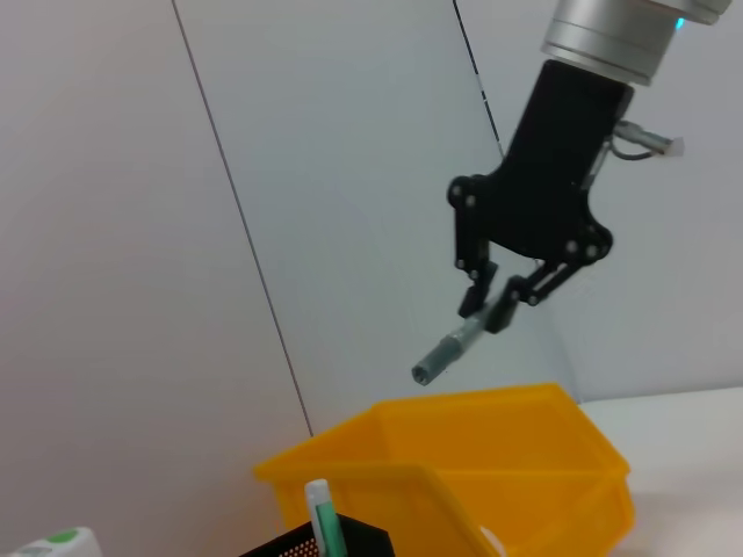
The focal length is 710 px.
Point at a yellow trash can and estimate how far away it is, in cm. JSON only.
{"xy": [512, 463], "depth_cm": 51.9}
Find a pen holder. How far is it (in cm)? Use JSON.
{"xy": [367, 540], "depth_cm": 35.4}
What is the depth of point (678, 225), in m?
0.774
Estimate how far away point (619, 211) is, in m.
0.815
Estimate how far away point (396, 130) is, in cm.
78.9
